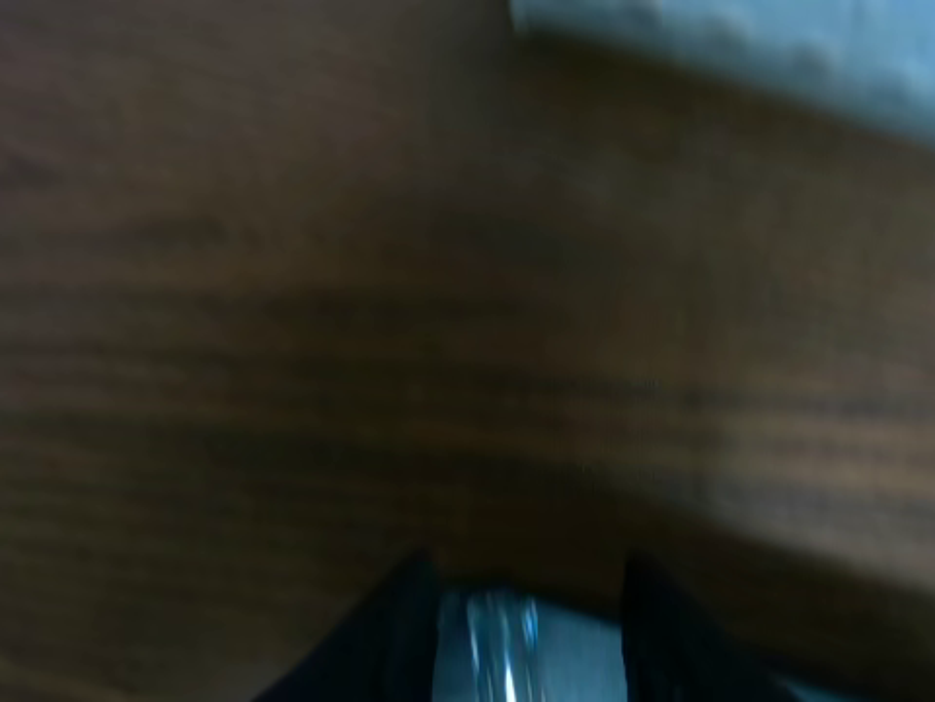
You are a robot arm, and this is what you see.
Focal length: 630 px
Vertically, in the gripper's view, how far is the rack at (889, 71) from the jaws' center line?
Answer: 6.8 centimetres up.
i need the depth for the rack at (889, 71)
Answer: About 15.9 centimetres.
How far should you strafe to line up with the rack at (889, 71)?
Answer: 8.6 centimetres to the right.
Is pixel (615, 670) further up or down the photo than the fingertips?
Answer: Down.
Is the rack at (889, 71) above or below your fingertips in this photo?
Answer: Above.
